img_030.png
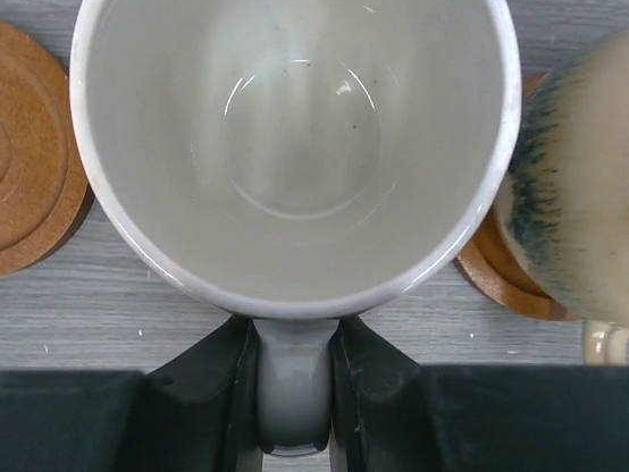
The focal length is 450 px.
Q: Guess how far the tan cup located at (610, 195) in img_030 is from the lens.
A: 11cm
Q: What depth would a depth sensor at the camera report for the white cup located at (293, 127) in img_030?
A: 14cm
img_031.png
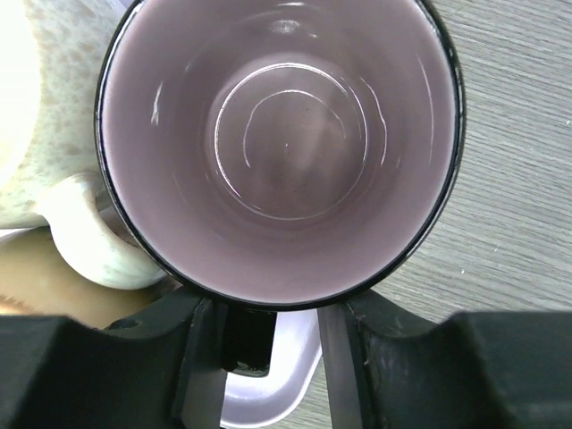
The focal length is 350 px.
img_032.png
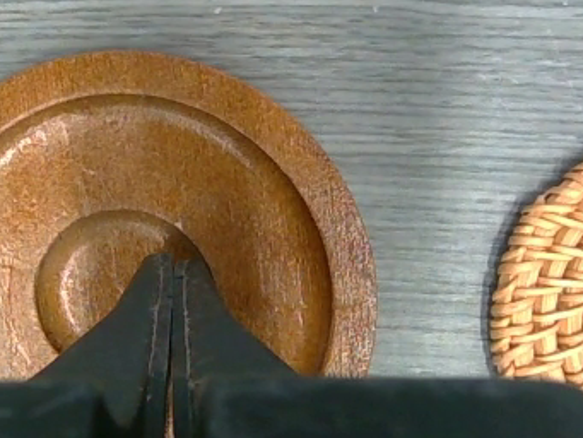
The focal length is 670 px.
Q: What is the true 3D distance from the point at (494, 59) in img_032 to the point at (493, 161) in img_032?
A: 2cm
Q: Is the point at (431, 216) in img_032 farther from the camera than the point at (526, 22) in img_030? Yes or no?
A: No
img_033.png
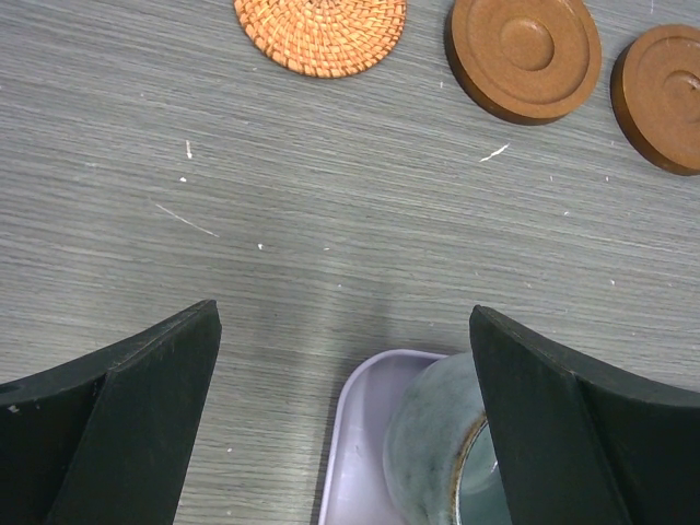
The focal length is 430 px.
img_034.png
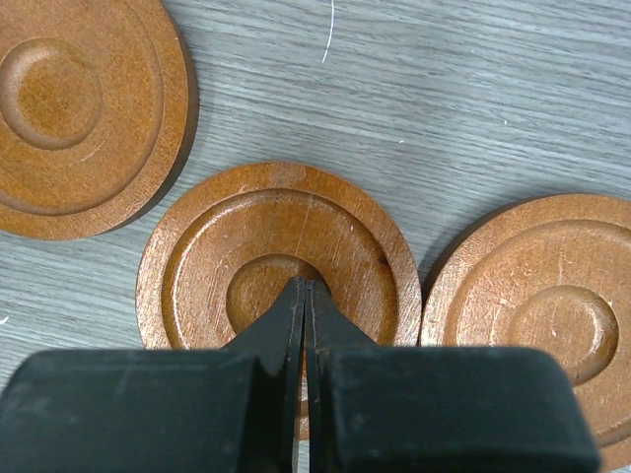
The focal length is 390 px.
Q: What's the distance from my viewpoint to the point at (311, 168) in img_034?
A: 14cm
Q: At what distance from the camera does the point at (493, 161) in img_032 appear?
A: 15cm
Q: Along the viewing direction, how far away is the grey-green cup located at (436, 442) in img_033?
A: 16cm
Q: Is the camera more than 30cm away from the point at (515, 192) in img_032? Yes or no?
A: No
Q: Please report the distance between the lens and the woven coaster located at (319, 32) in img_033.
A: 26cm
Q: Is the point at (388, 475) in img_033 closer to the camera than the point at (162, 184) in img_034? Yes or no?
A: No
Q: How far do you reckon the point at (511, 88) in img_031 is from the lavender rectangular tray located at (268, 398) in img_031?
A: 20cm
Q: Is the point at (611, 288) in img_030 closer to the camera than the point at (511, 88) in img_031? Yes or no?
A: Yes
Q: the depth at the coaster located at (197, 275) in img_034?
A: 15cm
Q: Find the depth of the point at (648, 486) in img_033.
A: 6cm
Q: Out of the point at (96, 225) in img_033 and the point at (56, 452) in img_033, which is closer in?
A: The point at (56, 452) in img_033
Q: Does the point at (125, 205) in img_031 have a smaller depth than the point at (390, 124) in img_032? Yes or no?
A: Yes
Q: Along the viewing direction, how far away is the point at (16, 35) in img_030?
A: 17cm
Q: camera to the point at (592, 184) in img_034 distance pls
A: 15cm
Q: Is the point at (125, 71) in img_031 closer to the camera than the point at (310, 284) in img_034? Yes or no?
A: Yes
